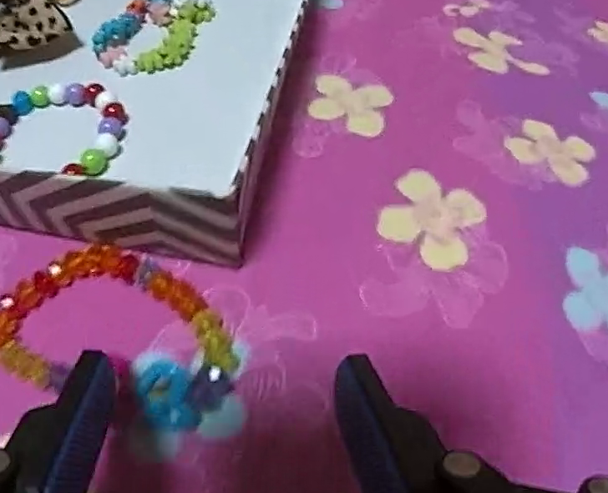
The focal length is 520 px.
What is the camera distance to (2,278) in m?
0.154

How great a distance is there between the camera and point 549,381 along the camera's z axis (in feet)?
0.471

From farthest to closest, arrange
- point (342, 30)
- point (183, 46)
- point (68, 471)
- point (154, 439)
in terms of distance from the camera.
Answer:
1. point (342, 30)
2. point (183, 46)
3. point (154, 439)
4. point (68, 471)

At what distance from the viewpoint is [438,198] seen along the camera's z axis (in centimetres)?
18.1

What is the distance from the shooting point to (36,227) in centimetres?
15.9

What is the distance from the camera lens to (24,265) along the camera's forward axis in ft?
0.516

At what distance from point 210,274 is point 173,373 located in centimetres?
3.4

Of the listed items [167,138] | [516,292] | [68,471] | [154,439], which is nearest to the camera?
[68,471]

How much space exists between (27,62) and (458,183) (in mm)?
212

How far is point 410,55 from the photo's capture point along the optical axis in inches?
9.11

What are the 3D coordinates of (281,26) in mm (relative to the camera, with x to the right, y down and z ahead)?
(-8, -109, 238)

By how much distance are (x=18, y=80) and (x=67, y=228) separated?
0.370ft

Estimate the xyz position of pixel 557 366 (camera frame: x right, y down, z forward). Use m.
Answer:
(0.082, 0.038, 0.146)

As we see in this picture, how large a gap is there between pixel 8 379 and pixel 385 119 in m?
0.170

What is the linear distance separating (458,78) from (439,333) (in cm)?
13.0

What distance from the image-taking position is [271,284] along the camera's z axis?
0.520 ft

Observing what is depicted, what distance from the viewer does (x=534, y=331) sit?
0.502ft

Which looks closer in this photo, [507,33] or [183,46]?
[183,46]

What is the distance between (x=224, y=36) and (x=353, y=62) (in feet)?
0.211

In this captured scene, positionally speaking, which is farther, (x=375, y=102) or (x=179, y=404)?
(x=375, y=102)

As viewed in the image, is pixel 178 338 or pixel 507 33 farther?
pixel 507 33

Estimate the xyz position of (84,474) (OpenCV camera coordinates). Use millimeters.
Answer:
(-41, 46, 87)

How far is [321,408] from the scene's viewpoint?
13.7 cm
